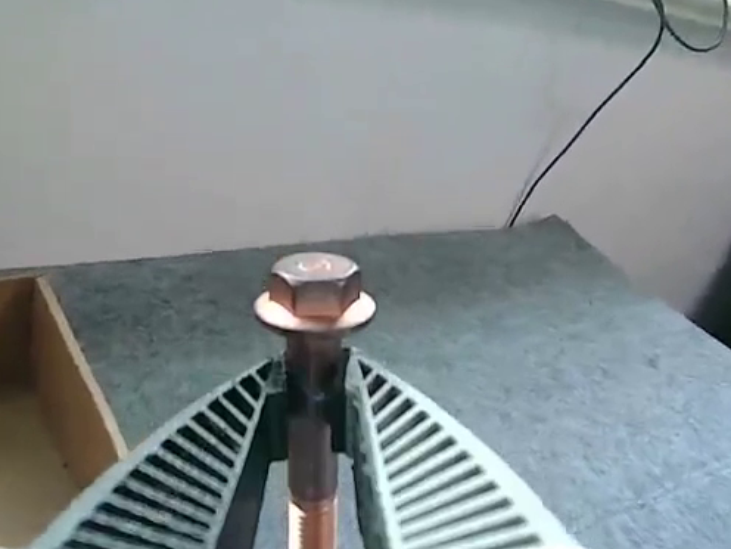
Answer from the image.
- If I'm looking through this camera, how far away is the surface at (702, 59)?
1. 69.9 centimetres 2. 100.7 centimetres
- 1
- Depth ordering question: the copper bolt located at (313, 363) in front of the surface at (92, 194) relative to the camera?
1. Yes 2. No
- 1
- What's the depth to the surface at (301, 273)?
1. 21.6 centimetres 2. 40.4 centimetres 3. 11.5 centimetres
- 3
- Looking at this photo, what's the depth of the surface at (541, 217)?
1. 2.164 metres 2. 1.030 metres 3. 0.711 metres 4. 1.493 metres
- 3
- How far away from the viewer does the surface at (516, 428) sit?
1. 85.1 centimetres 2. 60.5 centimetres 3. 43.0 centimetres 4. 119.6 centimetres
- 3
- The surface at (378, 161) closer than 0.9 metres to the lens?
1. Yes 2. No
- 1
